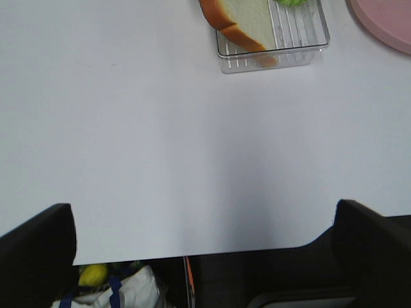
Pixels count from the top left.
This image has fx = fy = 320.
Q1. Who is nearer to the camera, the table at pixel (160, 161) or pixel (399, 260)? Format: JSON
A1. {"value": "pixel (399, 260)"}

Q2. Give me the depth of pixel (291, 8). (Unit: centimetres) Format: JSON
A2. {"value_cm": 43.8}

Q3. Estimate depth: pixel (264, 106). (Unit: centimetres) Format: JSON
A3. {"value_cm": 40.0}

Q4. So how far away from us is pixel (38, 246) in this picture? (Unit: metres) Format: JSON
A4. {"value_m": 0.096}

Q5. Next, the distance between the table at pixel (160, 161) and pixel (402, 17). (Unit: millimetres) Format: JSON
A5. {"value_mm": 370}

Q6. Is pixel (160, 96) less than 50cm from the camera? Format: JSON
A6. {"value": true}

